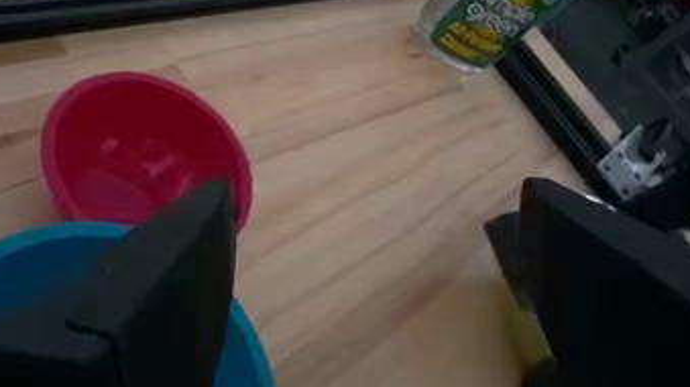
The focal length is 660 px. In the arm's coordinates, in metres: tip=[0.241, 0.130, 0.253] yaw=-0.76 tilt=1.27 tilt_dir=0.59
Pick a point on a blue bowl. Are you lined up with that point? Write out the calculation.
Blue bowl: pixel (43, 257)
Where the gripper would land if lowered vertically: below the picture
Offset right in the picture ≈ -0.024 m
Offset up in the picture ≈ 0.095 m
Picture right, in the arm's axes = (cos(yaw), sin(yaw)) = (cos(-0.76), sin(-0.76)) = (0.725, -0.689)
Picture up, in the arm's axes = (-sin(yaw), cos(yaw)) = (0.689, 0.725)
Move = offset right × picture right + offset up × picture up = -0.024 × (0.725, -0.689) + 0.095 × (0.689, 0.725) = (0.048, 0.085) m
Target = tip + move = (0.241, 0.130) + (0.048, 0.085) = (0.289, 0.215) m
Distance to move = √(0.048² + 0.085²) = 0.098 m
Lined up (within 0.02 m)? 0.098 ≥ 0.02, so no
